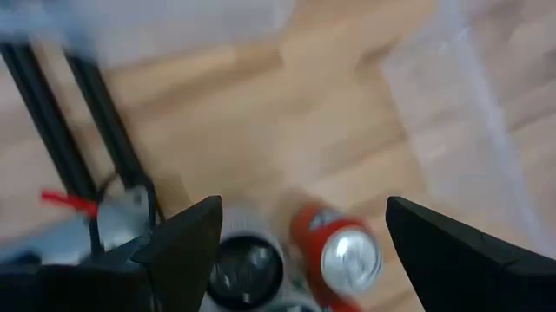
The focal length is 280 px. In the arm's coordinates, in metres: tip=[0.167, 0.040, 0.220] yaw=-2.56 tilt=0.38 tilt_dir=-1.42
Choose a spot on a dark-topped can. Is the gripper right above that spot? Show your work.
Dark-topped can: pixel (245, 270)
Going straight down, the gripper lands at: (258, 173)
Gap right in the picture ≈ -0.022 m
Gap up in the picture ≈ -0.060 m
Picture right, in the arm's axes = (cos(yaw), sin(yaw)) = (cos(-2.56), sin(-2.56)) = (-0.836, -0.549)
Picture up, in the arm's axes = (-sin(yaw), cos(yaw)) = (0.549, -0.836)
Move = gap right * picture right + gap up * picture up = -0.022 * (-0.836, -0.549) + (-0.060) * (0.549, -0.836) = (-0.015, 0.062) m
New position = tip + move = (0.167, 0.040) + (-0.015, 0.062) = (0.152, 0.102) m
Length of the move = sqrt((-0.015)^2 + 0.062^2) = 0.064 m
Lined up (within 0.02 m)? 0.064 >= 0.02, so no
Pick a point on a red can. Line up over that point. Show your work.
Red can: pixel (341, 251)
Going straight down, the gripper lands at: (258, 173)
Gap right in the picture ≈ 0.058 m
Gap up in the picture ≈ -0.059 m
Picture right, in the arm's axes = (cos(yaw), sin(yaw)) = (cos(-2.56), sin(-2.56)) = (-0.836, -0.549)
Picture up, in the arm's axes = (-sin(yaw), cos(yaw)) = (0.549, -0.836)
Move = gap right * picture right + gap up * picture up = 0.058 * (-0.836, -0.549) + (-0.059) * (0.549, -0.836) = (-0.081, 0.017) m
New position = tip + move = (0.167, 0.040) + (-0.081, 0.017) = (0.086, 0.057) m
Length of the move = sqrt((-0.081)^2 + 0.017^2) = 0.083 m
Already lined up (within 0.02 m)? 0.083 >= 0.02, so no
